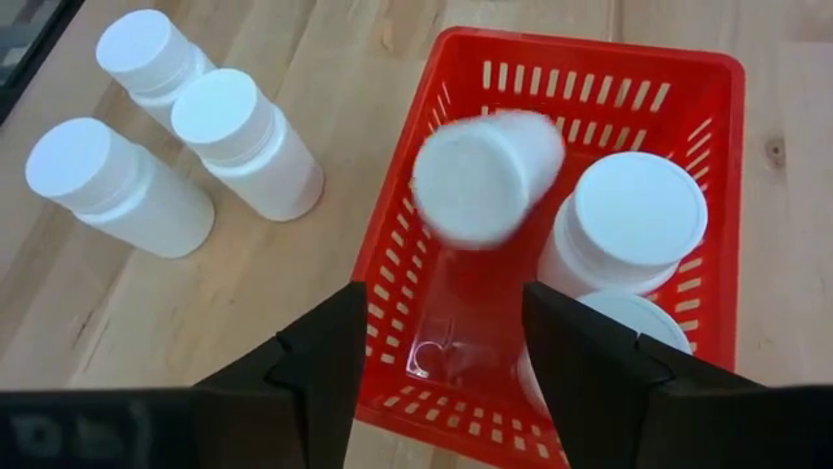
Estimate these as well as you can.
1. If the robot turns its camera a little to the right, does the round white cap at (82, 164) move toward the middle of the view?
no
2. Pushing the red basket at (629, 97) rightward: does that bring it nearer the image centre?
no
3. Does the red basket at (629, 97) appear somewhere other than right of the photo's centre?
no
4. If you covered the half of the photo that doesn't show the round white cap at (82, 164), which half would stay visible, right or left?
left
